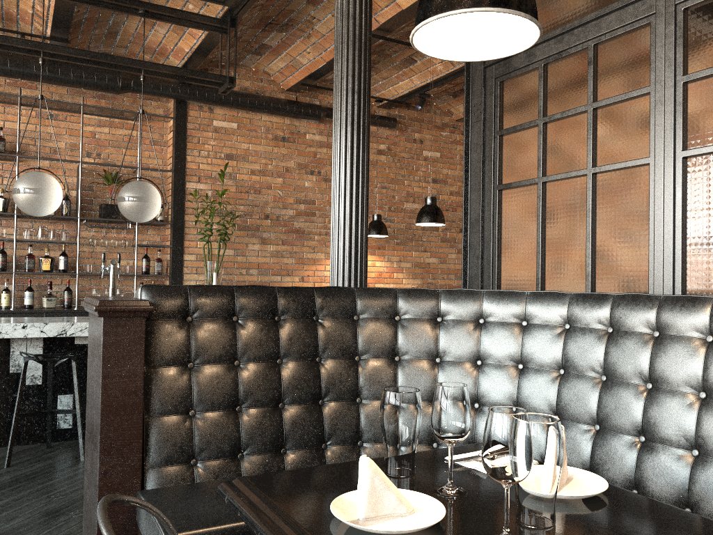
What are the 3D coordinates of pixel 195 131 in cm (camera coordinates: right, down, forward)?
(-178, -150, 682)

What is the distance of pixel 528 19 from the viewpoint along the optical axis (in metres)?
1.28

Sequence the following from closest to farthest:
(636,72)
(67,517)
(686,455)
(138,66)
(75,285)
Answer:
(686,455) → (636,72) → (67,517) → (138,66) → (75,285)

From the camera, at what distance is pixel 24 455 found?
4230 millimetres

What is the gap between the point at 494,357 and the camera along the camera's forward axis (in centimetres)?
252

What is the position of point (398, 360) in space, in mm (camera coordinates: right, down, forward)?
(180, 398, 2642)

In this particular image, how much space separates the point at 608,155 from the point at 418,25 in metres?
1.78

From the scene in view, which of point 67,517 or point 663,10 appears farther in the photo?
point 67,517

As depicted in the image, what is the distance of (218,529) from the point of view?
5.97 ft

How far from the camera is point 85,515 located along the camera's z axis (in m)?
2.37

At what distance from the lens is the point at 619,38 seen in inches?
109

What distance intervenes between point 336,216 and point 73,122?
184 inches

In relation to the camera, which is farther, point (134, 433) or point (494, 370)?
point (494, 370)

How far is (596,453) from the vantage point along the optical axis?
214 cm

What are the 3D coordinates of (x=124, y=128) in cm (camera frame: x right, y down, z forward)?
(-257, -154, 684)

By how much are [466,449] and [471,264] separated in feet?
6.38

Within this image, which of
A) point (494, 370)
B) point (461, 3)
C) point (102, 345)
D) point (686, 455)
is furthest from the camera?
point (494, 370)

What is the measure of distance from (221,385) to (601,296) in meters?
1.46

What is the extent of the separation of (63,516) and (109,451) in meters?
1.43

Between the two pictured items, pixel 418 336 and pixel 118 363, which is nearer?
pixel 118 363

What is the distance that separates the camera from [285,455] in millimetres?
2420

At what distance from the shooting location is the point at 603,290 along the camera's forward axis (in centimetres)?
280

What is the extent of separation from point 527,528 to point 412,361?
143 cm
